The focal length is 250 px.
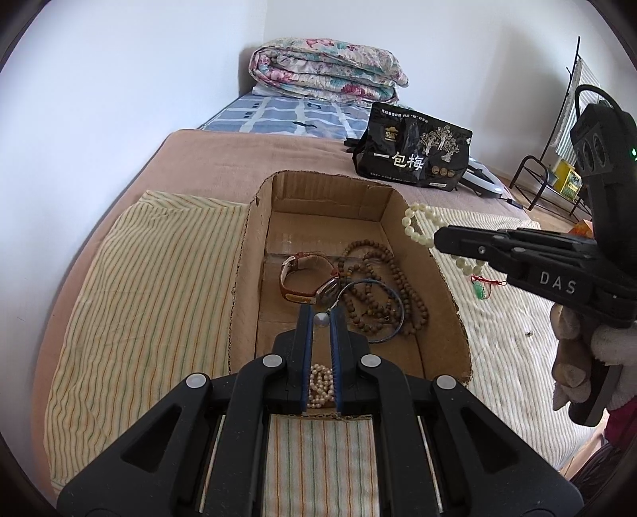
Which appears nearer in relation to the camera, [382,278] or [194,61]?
[382,278]

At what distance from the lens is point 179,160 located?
396mm

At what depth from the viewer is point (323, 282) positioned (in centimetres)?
25.3

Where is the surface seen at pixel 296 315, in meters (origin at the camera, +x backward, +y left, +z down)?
(-0.223, 0.022, 0.060)

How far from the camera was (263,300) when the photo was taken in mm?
229

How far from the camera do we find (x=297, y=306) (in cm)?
23.2

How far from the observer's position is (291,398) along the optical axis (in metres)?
0.06

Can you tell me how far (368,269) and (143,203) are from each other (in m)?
0.33

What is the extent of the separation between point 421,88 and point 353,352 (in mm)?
1823

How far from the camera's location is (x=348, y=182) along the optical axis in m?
0.30

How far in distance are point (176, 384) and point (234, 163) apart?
0.38 m

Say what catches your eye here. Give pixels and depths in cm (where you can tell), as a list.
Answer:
- small silver bead (321,319): 13.1 cm
- open cardboard box (243,255): 19.0 cm
- black snack bag (414,151): 42.2 cm
- small pearl strand (321,384)
- metal rack (545,184)
- pale jade-white bead bracelet (414,227)

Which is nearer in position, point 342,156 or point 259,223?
point 259,223

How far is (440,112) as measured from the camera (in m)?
1.43

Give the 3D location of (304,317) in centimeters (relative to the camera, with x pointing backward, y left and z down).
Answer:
(-10.4, 0.7, 2.9)

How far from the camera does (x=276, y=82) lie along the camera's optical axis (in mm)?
902

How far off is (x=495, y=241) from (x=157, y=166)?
1.683 ft

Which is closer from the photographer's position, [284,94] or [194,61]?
[194,61]
